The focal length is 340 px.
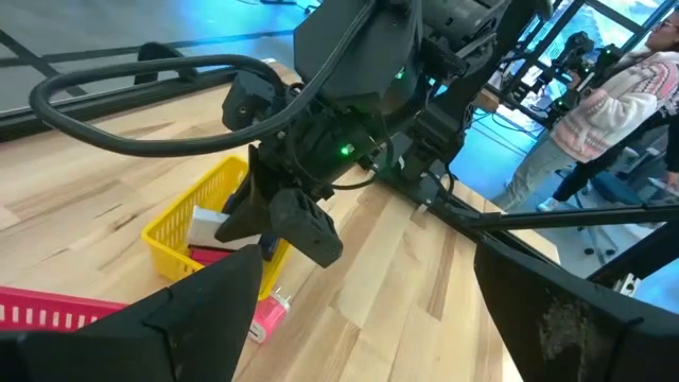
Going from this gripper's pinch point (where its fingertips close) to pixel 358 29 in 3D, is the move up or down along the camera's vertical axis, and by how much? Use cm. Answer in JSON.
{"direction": "up", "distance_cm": 10.6}

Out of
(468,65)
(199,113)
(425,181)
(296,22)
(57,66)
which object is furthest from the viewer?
(296,22)

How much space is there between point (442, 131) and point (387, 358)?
327 millimetres

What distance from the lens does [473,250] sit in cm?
57.9

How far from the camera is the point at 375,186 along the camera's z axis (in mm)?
590

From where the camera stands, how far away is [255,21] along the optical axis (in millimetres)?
3615

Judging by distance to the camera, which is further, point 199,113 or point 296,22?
point 296,22

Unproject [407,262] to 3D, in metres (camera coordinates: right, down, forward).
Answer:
(0.093, 0.095, 0.481)

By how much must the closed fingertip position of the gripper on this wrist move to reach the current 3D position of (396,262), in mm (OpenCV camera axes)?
(64, 74, 361)

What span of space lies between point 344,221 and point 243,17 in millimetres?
3749

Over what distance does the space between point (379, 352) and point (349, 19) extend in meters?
0.312

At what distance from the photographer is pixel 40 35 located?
190.1 cm

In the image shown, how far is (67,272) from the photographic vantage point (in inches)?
11.02

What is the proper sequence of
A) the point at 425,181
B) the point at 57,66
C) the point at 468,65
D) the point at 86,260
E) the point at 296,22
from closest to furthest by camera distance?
the point at 468,65 → the point at 86,260 → the point at 425,181 → the point at 57,66 → the point at 296,22

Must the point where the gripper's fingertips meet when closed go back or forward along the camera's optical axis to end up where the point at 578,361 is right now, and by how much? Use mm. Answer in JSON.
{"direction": "back", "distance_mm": 43}

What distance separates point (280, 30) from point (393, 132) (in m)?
3.998

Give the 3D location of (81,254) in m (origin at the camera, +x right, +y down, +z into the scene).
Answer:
(-0.225, 0.052, 0.294)

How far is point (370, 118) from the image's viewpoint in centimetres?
24.3

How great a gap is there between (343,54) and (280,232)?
108mm

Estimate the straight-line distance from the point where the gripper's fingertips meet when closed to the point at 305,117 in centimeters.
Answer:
16.6

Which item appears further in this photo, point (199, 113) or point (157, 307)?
point (199, 113)

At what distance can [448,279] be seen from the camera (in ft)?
1.617

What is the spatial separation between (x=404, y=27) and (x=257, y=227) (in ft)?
0.608

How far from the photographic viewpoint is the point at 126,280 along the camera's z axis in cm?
29.6

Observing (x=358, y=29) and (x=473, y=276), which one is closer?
(x=358, y=29)

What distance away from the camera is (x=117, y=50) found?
7.009ft

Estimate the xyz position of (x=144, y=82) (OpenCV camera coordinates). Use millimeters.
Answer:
(-309, -176, 536)
